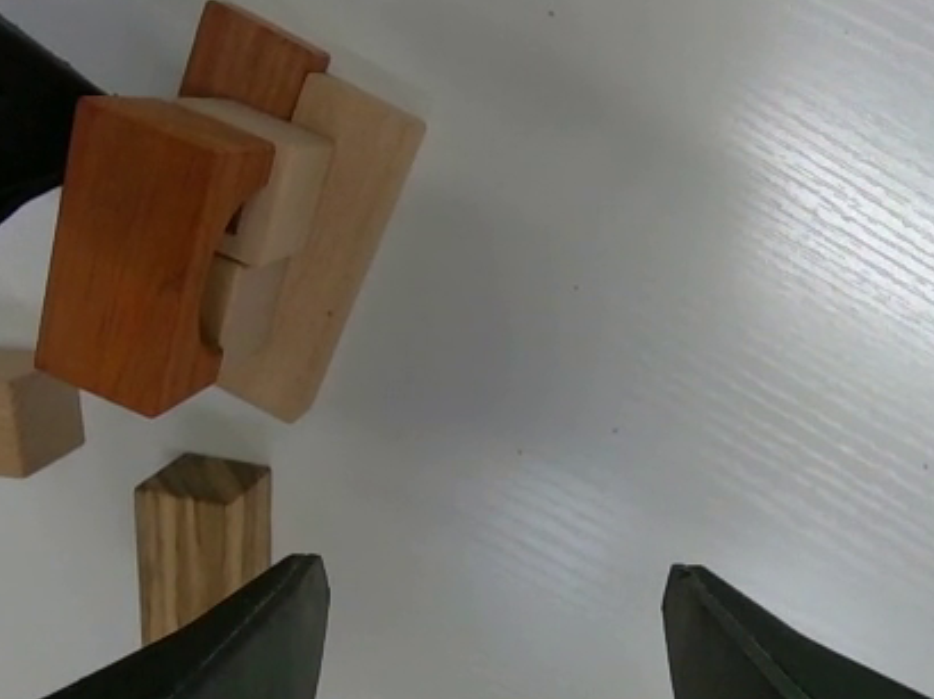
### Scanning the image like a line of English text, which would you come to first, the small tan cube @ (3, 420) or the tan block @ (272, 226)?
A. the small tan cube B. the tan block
A

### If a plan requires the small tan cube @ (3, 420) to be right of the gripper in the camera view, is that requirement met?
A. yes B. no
B

